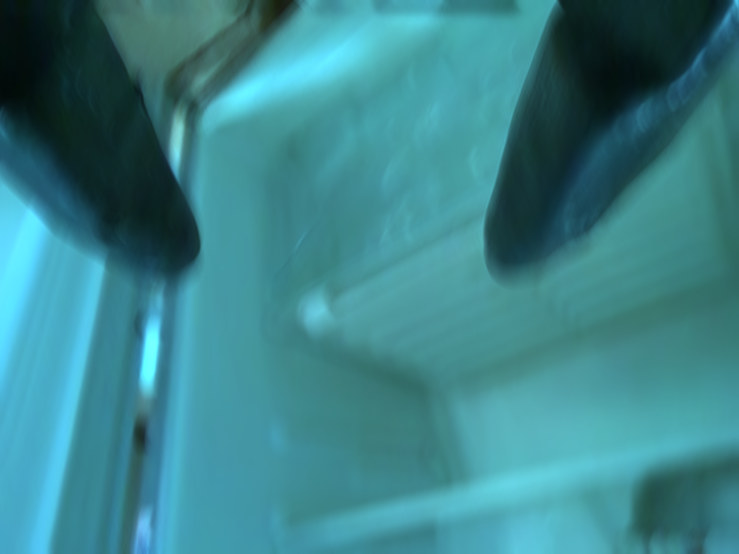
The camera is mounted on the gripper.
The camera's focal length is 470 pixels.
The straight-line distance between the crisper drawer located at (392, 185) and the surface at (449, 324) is 0.12 m.
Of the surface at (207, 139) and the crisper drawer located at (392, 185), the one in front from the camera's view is the crisper drawer located at (392, 185).
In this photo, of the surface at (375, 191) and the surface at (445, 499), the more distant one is the surface at (375, 191).
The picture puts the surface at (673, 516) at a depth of 0.21 m.
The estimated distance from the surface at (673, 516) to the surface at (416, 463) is 0.29 m.
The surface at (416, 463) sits 0.47 m from the camera.
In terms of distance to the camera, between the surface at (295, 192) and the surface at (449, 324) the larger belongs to the surface at (295, 192).
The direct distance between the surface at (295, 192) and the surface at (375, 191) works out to 0.10 m.
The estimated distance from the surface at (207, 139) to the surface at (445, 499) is 0.38 m.
